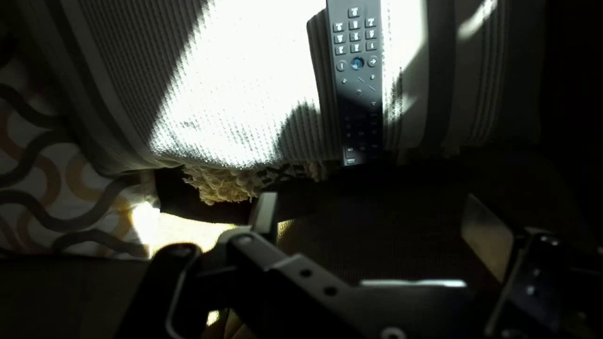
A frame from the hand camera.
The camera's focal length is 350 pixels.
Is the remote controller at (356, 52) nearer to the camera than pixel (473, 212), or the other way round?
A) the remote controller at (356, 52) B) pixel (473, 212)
B
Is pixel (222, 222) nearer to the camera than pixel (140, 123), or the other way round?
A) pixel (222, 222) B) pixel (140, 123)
B
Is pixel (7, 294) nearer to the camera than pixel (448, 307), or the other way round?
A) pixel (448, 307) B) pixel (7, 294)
A
